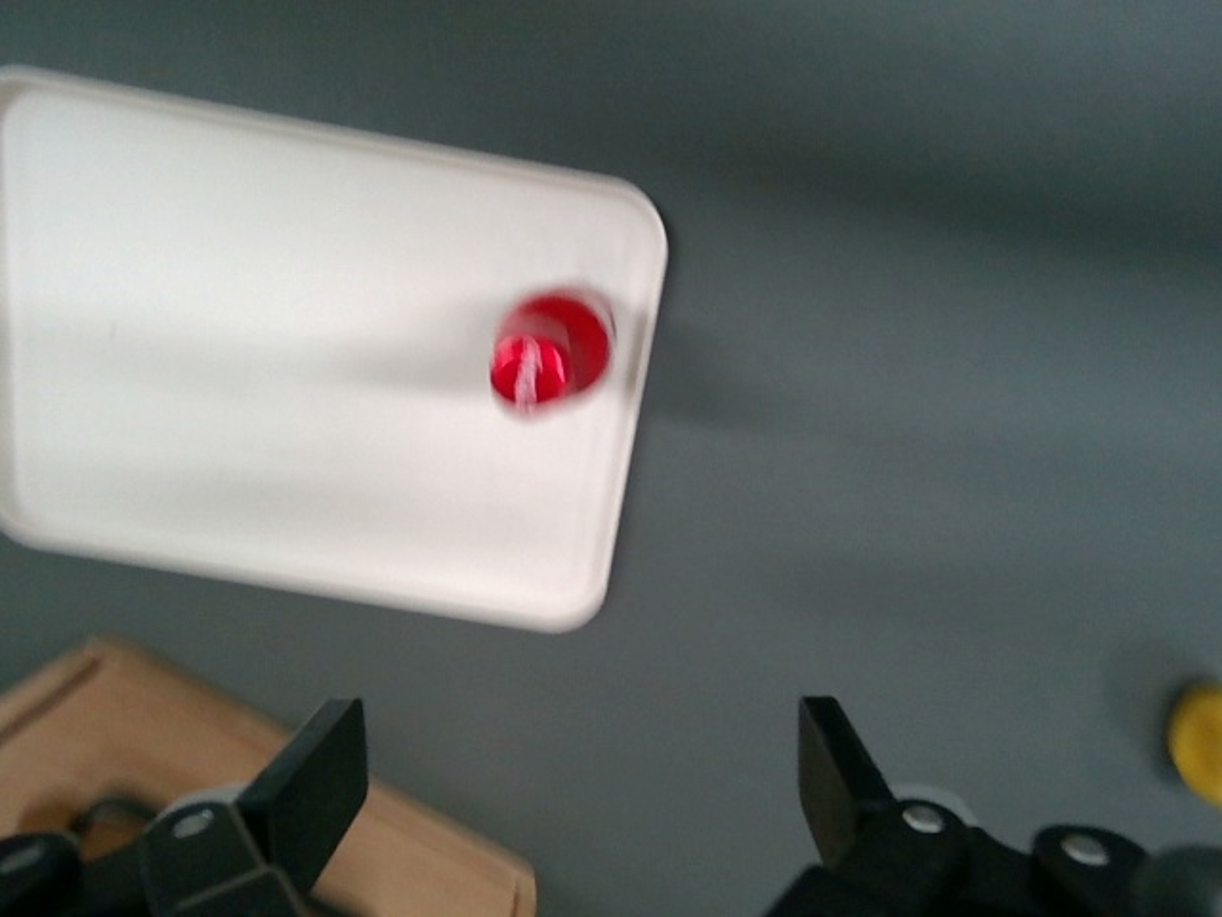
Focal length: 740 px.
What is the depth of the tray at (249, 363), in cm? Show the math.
Physical size ≈ 28.0 cm
Opposite edges: (261, 585), (340, 131)
Size in the image = √((340 − 261)² + (585 − 131)²) = 461 px
Distance = focal length × physical size / size in the image = 740 × 28.0 / 461 = 44.9 cm
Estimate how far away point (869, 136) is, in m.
0.40
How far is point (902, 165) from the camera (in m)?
0.41
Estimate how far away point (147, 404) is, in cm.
43.8
